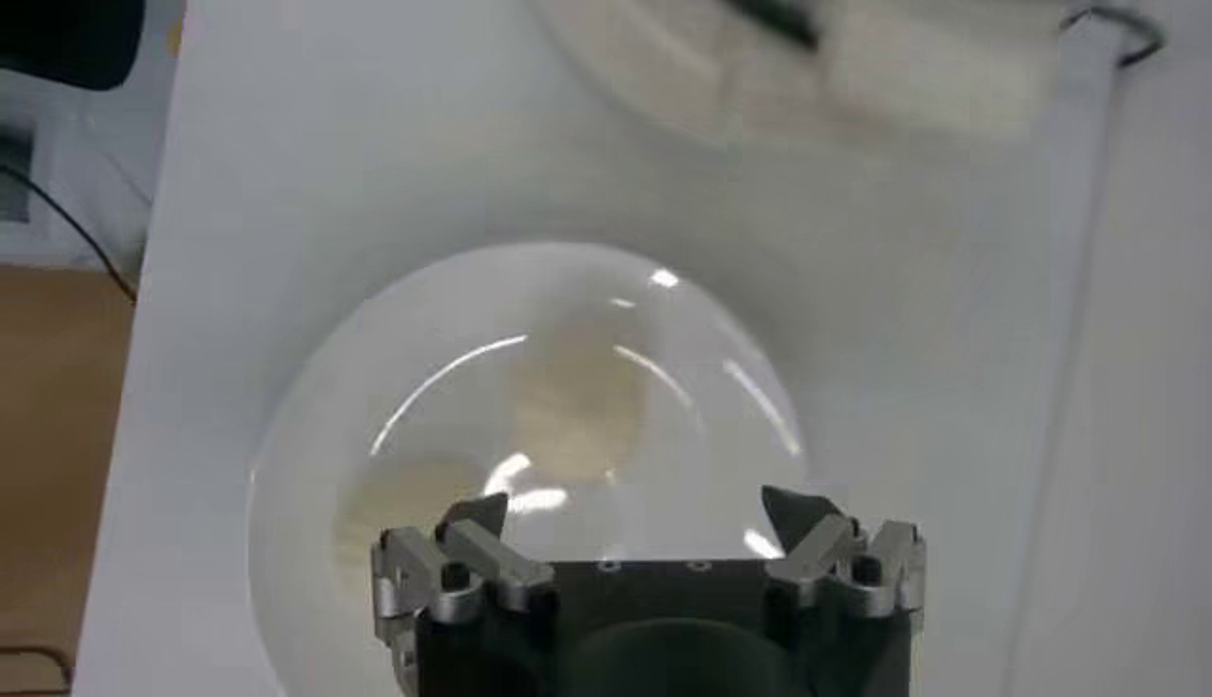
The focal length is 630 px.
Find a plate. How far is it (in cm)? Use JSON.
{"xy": [544, 374], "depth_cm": 35.7}
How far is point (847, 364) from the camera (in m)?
0.414
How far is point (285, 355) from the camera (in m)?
0.328
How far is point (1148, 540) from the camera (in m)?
0.450
